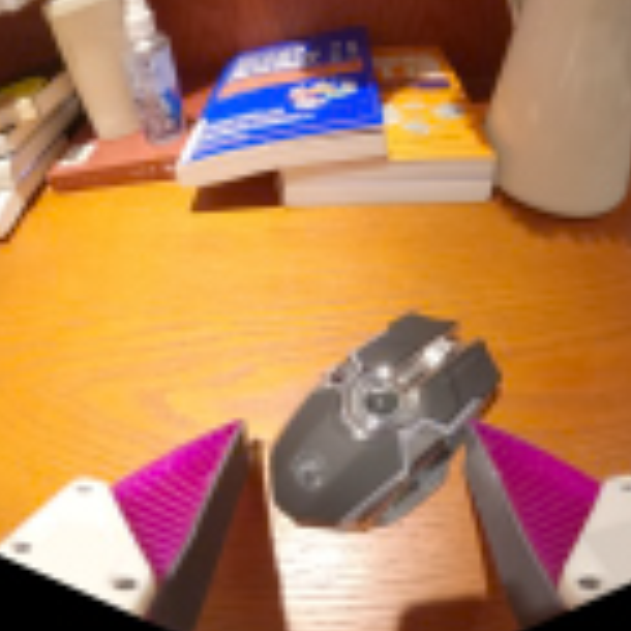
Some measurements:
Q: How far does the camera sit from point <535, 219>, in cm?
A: 28.8 centimeters
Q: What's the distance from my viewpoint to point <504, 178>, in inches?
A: 11.5 inches
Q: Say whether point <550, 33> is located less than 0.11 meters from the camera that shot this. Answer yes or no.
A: no
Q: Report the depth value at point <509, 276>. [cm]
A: 26.1 centimeters
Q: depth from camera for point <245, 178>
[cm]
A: 35.0 centimeters
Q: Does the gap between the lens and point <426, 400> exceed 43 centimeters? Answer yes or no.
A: no
